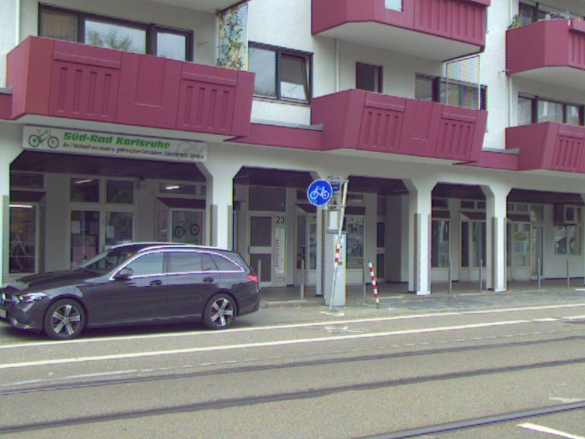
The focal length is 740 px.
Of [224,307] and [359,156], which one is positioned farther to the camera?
[359,156]

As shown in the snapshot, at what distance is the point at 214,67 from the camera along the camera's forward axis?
14.6 metres

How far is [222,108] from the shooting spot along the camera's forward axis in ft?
49.1

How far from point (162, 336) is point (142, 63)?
530 cm

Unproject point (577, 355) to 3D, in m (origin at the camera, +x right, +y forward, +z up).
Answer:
(3.63, 9.74, -1.67)

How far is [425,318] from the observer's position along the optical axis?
46.1 feet

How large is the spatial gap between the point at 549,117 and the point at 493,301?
603cm

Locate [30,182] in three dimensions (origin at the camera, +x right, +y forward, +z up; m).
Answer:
(-6.46, 17.70, 0.89)

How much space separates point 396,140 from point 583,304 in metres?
5.55

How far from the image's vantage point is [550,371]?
8392 millimetres

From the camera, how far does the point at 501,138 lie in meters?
22.4

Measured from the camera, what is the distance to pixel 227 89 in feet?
49.0

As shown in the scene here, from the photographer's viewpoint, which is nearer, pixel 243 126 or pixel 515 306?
pixel 243 126

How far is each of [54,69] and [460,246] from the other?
17993 millimetres

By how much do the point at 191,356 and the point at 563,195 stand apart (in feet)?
76.1

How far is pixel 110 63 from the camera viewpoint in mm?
13320

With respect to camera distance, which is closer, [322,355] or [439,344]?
[322,355]

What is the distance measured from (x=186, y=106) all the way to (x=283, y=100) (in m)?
3.60

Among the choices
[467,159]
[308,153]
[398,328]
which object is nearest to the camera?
[398,328]

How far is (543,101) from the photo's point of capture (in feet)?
79.7

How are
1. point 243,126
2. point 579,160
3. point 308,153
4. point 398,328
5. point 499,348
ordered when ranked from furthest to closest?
point 579,160 > point 308,153 > point 243,126 > point 398,328 > point 499,348

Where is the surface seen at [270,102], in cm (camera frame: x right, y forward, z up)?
(-55, 1729, 263)

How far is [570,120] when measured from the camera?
21939mm
